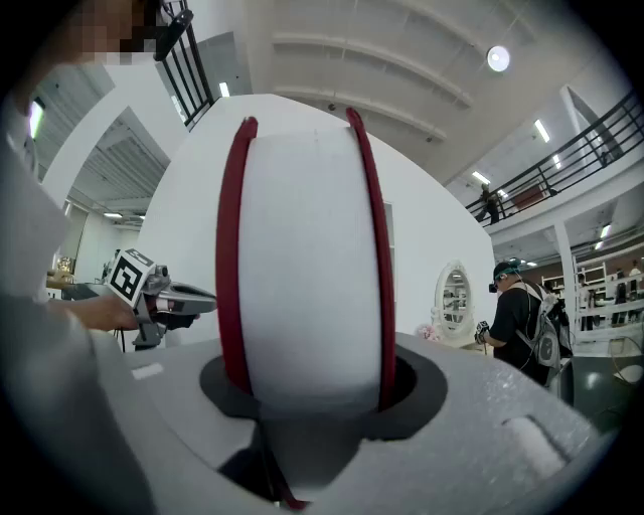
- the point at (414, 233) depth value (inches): 45
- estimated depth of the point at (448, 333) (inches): 39
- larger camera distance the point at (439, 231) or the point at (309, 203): point at (439, 231)
